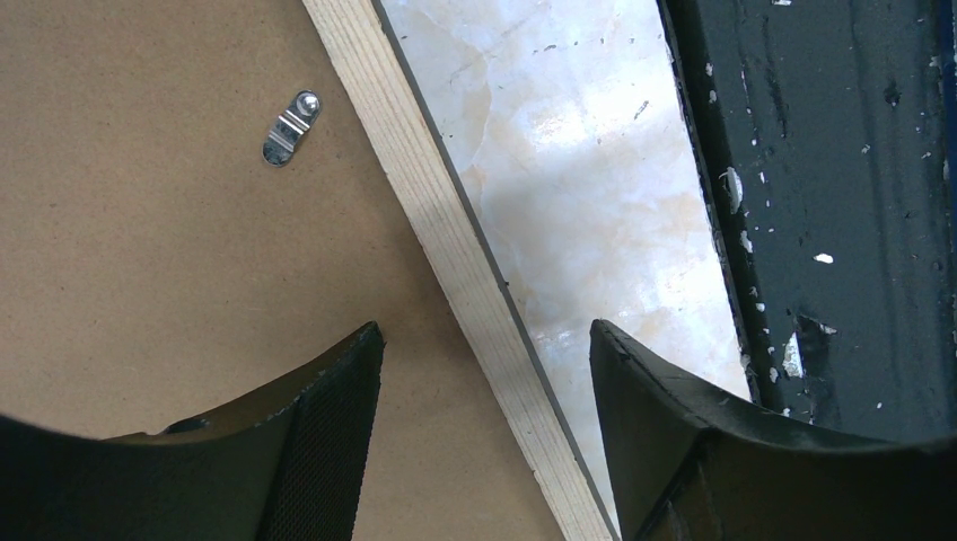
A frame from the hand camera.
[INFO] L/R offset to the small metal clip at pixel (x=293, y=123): Left by 2.1 in.
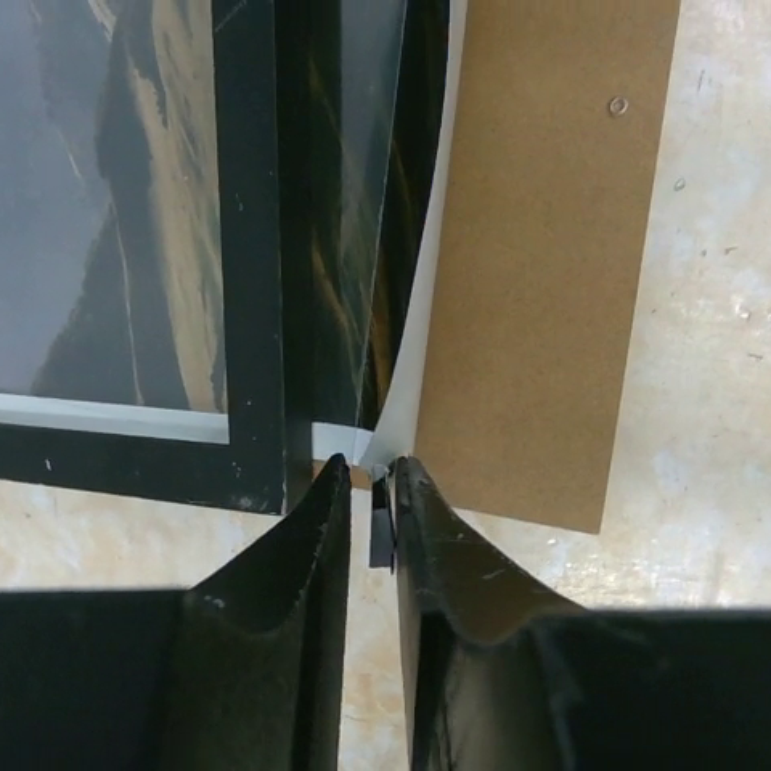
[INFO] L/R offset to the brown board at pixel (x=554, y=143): Right by 2.0 in.
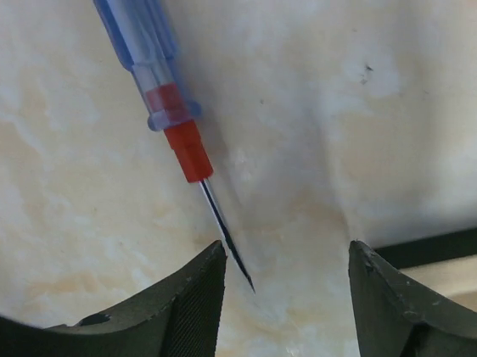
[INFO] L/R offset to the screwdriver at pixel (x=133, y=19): Left by 2.1 in.
